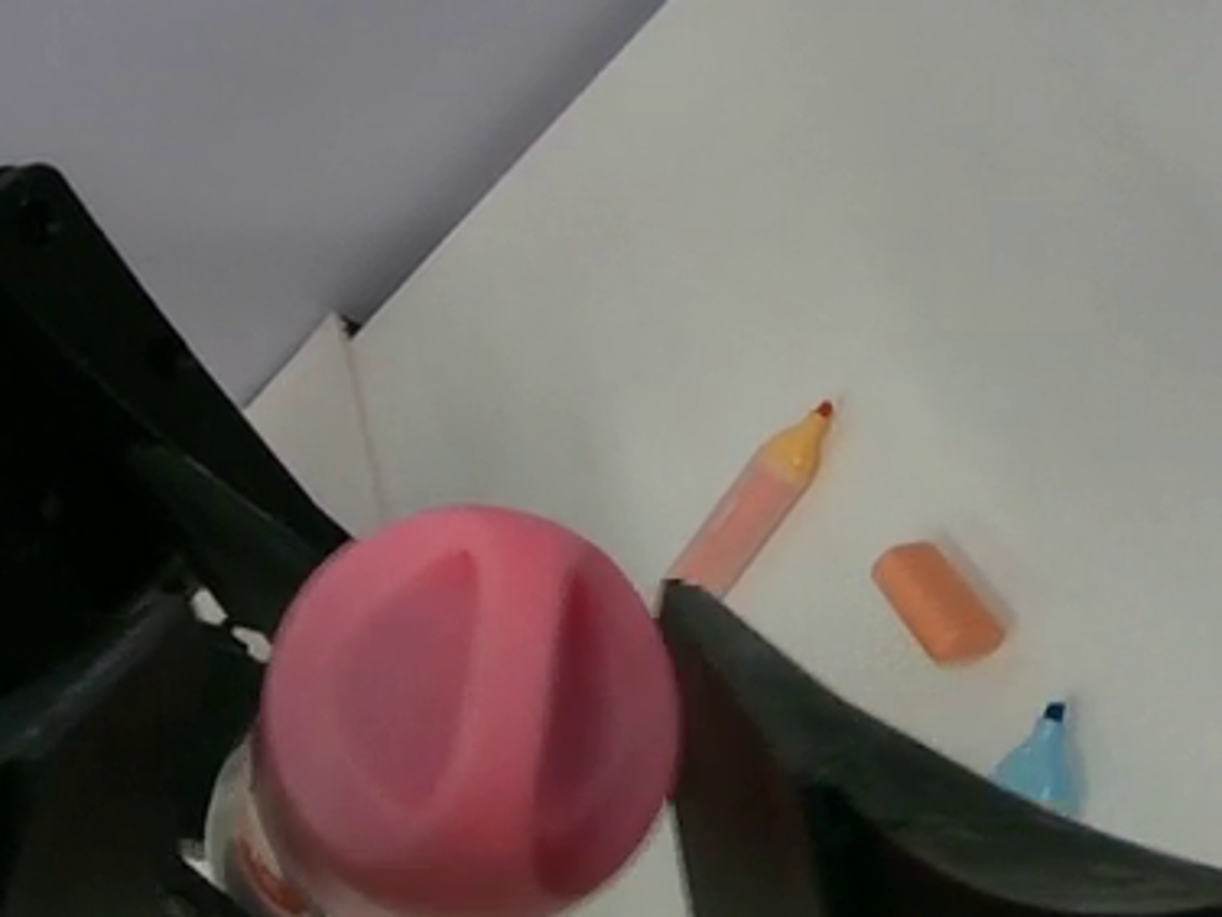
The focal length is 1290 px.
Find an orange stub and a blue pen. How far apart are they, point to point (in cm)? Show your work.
Orange stub: at (940, 606), depth ≈ 39.1 cm
Blue pen: at (1035, 769), depth ≈ 35.7 cm
Difference in the image plane ≈ 4.4 cm
Depth difference = 39.1 - 35.7 = 3.4 cm
Straight-line distance = √(difference in the image plane² + depth difference²) = √(4.4² + 3.4²) = 5.6 cm
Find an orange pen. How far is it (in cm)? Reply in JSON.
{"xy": [781, 469], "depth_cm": 46.0}
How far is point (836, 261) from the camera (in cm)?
48.6
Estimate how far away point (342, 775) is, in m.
0.120
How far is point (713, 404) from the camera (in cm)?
51.1
